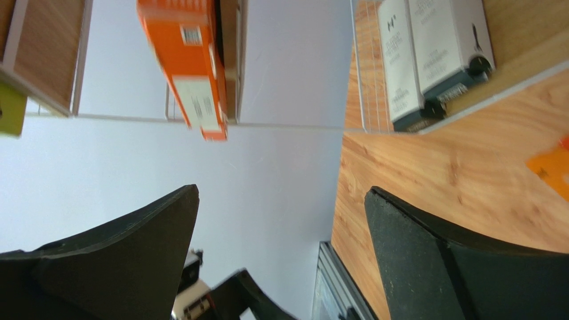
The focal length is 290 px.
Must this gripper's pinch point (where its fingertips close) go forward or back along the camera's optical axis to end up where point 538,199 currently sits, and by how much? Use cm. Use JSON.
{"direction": "forward", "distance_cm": 8.2}

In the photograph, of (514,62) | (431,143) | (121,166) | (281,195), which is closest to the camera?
(514,62)

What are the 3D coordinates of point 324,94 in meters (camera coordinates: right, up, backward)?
(0.099, 0.148, -0.651)

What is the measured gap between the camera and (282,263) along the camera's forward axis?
0.771m

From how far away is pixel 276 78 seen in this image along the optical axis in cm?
63.0

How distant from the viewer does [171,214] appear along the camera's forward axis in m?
0.117

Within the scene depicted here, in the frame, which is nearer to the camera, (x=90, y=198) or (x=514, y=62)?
(x=514, y=62)

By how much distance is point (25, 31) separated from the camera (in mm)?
225

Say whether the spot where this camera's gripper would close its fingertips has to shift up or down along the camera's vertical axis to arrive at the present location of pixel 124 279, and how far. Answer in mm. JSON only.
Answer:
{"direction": "down", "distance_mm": 18}

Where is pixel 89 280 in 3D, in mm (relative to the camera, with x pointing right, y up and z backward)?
(-46, -29, -68)

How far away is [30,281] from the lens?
0.053 m

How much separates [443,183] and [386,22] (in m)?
0.213

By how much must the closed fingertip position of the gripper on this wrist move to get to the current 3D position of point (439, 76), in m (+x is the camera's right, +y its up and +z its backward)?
(0.153, 0.096, -0.123)

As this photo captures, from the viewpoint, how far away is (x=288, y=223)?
0.741 metres

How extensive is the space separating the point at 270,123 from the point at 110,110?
337mm

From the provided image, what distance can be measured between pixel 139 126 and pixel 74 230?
285 mm

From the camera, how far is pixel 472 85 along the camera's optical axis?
10.13 inches

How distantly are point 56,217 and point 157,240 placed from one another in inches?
27.47

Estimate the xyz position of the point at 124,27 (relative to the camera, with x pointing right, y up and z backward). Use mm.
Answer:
(-307, 257, -556)

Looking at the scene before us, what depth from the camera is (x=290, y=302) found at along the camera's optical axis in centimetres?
80.8

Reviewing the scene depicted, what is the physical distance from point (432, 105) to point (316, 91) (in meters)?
0.363

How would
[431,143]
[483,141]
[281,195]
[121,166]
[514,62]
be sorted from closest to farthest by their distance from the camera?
[514,62], [483,141], [431,143], [121,166], [281,195]

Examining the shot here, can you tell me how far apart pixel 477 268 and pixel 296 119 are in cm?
61.1

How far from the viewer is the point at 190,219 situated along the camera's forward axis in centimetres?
13.9

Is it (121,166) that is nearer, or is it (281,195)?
(121,166)

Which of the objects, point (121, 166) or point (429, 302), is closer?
point (429, 302)

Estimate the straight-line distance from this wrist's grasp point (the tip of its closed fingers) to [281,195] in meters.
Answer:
0.569
